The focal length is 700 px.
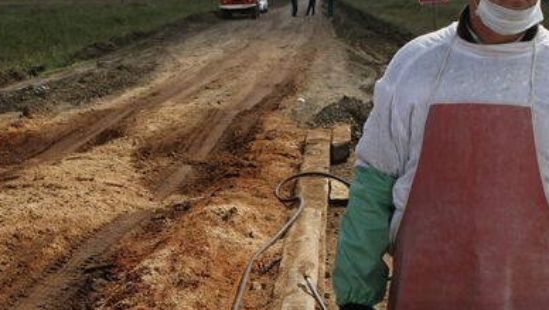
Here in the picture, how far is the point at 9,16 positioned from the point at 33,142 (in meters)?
32.3

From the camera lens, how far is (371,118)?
214 cm

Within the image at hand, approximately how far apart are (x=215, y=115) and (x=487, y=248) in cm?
911

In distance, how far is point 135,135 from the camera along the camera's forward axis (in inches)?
370

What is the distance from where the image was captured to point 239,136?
9.62m

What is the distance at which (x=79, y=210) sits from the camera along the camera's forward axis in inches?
251

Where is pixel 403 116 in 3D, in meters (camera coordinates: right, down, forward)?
(0.38, -0.11, 2.03)

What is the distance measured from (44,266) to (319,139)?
4405 mm

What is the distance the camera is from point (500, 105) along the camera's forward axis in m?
1.92

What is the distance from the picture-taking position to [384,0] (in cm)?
5740

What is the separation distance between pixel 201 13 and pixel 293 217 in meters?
31.3

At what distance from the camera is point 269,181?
7427 millimetres

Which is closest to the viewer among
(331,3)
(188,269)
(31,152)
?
(188,269)

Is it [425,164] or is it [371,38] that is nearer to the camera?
[425,164]

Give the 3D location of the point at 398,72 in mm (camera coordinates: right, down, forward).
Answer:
(372, -246, 2080)

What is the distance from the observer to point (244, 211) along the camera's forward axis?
6.28 meters

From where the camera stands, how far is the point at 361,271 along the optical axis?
212 centimetres

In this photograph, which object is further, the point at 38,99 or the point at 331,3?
the point at 331,3

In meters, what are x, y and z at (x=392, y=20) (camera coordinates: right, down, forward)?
(5.05, -5.75, 29.52)

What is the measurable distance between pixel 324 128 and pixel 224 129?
4.76ft

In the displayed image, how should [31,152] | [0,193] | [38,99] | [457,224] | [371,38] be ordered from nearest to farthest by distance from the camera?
[457,224] < [0,193] < [31,152] < [38,99] < [371,38]

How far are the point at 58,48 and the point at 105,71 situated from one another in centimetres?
762

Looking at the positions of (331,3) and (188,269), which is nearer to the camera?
(188,269)
